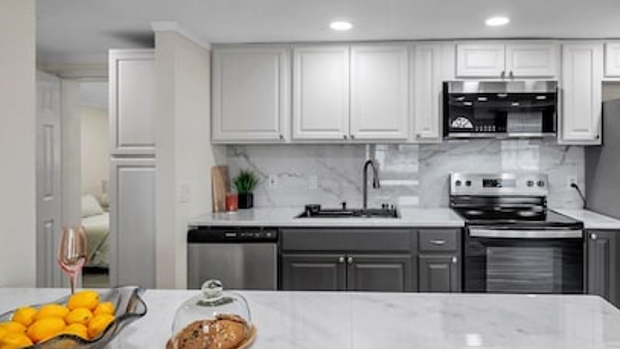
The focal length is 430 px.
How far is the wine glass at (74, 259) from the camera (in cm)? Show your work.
Edges: (81, 226), (70, 292)
Real size: about 20.7 cm
Size in pixels = sqrt((81 - 70)^2 + (292 - 226)^2) = 67 px
Depth = focal length * real size / size in pixels = 430 * 20.7 / 67 = 132.9 cm
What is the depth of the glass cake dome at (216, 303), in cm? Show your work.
Edges: (172, 322), (250, 310)
Real size: about 21.0 cm
Size in pixels = sqrt((250 - 172)^2 + (322 - 310)^2) = 79 px
Depth = focal length * real size / size in pixels = 430 * 21.0 / 79 = 114.3 cm
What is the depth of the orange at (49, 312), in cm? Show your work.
Edges: (35, 315), (68, 313)
Real size: about 7.7 cm
Size in pixels = sqrt((68 - 35)^2 + (315 - 313)^2) = 33 px
Depth = focal length * real size / size in pixels = 430 * 7.7 / 33 = 100.3 cm
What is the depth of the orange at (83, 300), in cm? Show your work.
Edges: (67, 300), (100, 300)
Real size: about 8.1 cm
Size in pixels = 100 - 67 = 33 px
Depth = focal length * real size / size in pixels = 430 * 8.1 / 33 = 105.5 cm
